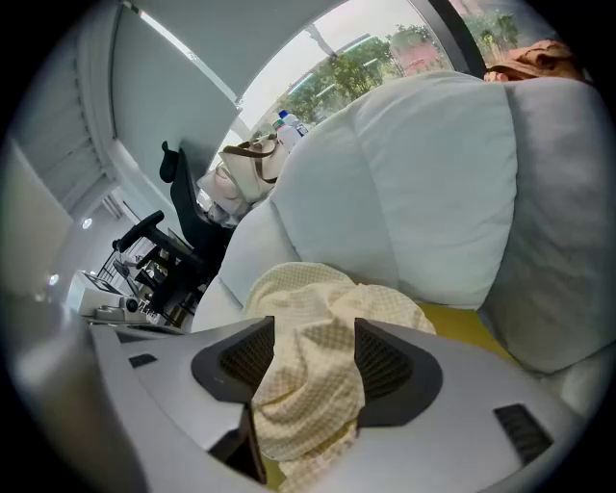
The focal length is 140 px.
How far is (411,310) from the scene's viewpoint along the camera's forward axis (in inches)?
5.28

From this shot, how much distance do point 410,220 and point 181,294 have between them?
85.8 cm

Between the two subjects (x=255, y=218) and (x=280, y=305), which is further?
(x=255, y=218)

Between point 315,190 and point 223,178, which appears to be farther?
point 223,178

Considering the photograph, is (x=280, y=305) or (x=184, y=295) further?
(x=184, y=295)

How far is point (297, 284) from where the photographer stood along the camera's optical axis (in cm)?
23.5

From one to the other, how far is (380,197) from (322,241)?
11.3 centimetres

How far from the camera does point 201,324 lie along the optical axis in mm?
278

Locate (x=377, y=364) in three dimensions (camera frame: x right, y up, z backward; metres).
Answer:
(0.047, -0.081, -0.080)

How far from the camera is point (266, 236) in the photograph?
1.014 ft

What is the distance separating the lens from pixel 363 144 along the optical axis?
0.612ft

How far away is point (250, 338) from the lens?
0.251ft

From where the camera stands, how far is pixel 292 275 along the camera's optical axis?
0.790 ft

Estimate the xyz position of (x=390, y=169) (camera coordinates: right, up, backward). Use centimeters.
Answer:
(10.6, 10.5, -16.4)

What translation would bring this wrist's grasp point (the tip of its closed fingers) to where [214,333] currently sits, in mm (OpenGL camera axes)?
(-49, 4, 39)

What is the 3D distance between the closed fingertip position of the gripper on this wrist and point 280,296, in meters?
0.14

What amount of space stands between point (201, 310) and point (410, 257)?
0.47 m

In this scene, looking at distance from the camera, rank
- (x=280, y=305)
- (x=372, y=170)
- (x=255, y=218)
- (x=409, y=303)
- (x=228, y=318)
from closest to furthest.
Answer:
(x=409, y=303), (x=372, y=170), (x=280, y=305), (x=228, y=318), (x=255, y=218)

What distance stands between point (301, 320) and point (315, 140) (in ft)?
1.01

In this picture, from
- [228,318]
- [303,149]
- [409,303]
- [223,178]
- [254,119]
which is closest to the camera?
[409,303]

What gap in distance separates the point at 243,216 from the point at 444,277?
710 mm

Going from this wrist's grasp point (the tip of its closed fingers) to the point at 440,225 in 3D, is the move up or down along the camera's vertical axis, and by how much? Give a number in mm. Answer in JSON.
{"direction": "up", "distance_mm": 79}

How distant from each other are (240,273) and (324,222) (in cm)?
22.3

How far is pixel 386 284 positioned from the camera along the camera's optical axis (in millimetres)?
196

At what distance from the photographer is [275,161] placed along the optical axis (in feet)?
1.66

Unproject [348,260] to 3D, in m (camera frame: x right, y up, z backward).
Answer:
(0.059, -0.018, -0.218)

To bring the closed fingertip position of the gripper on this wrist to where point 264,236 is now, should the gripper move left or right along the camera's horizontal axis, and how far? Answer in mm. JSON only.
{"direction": "left", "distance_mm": 95}
